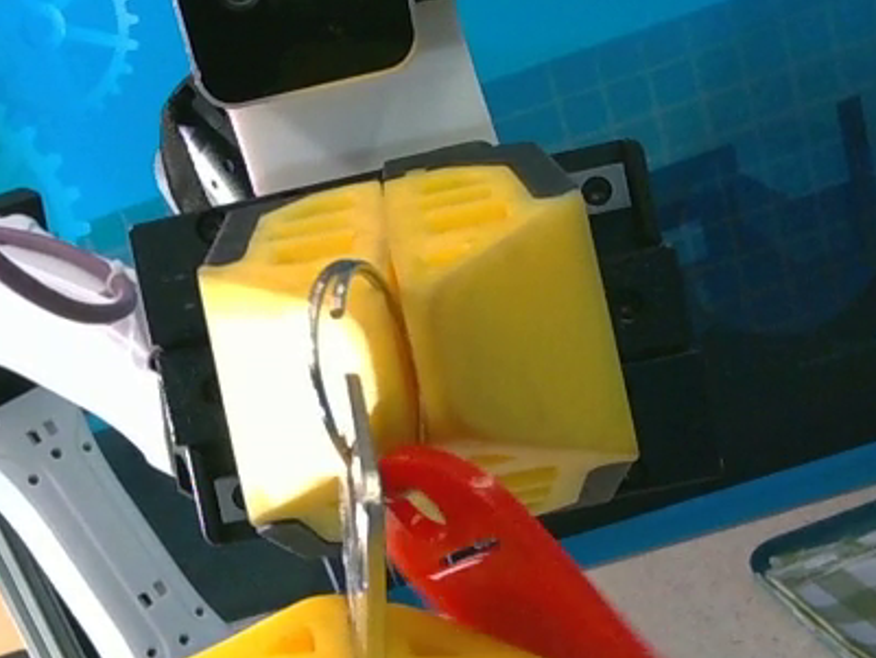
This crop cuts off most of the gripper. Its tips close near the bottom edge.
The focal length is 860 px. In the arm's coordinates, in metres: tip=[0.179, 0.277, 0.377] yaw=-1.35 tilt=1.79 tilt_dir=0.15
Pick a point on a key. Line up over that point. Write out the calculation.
Key: at (357, 497)
Where the gripper would land: (367, 645)
Gap right in the image ≈ 0.006 m
Gap up in the image ≈ -0.007 m (as if seen from straight overhead; perspective puts the point's pixel above the landing spot)
Image right, in the arm's axes = (cos(yaw), sin(yaw)) = (cos(-1.35), sin(-1.35)) = (0.219, -0.976)
Image up, in the arm's axes = (-sin(yaw), cos(yaw)) = (0.976, 0.219)
Move = gap right * image right + gap up * image up = 0.006 * (0.219, -0.976) + (-0.007) * (0.976, 0.219) = (-0.006, -0.007) m
Goal = tip + move = (0.179, 0.277) + (-0.006, -0.007) = (0.173, 0.270) m
Distance to move = sqrt((-0.006)^2 + (-0.007)^2) = 0.009 m
Lined up before moving (within 0.02 m)? 0.009 < 0.02, so yes
